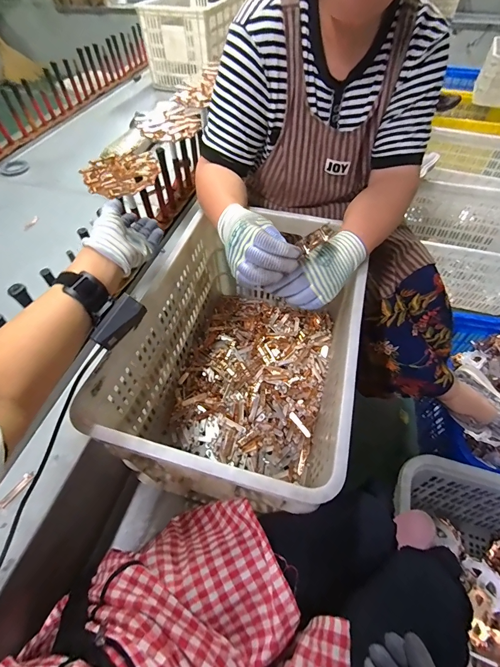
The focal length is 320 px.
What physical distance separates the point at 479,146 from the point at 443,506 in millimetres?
2196

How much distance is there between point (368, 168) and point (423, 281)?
27.1 cm

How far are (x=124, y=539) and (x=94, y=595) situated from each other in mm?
162

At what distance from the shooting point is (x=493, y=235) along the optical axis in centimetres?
173.7

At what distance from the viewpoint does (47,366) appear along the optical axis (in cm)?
33.9

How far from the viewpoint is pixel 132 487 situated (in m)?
0.64

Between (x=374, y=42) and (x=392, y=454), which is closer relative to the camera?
(x=374, y=42)

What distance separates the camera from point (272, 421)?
0.67m

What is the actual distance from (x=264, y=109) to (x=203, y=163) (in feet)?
0.49

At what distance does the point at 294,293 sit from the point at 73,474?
430mm

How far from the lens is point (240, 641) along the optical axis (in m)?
0.40

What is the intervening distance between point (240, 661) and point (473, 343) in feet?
4.02

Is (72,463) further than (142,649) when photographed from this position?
Yes

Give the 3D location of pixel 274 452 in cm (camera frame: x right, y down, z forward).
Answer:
(4.8, 23.5, 64.2)

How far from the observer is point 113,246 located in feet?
1.38

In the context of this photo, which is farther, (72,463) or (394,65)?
(394,65)

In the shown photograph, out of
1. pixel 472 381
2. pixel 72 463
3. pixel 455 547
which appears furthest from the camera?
pixel 455 547

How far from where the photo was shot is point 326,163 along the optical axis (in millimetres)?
674

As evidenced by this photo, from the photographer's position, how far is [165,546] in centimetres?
45.5

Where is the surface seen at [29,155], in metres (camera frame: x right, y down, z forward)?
(-0.707, -0.569, 1.040)

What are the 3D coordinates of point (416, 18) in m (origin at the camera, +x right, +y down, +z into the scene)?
(0.283, -0.537, 0.553)

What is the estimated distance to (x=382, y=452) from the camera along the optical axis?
1345 millimetres

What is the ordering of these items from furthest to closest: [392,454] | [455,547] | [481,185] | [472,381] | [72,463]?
1. [481,185]
2. [392,454]
3. [455,547]
4. [472,381]
5. [72,463]
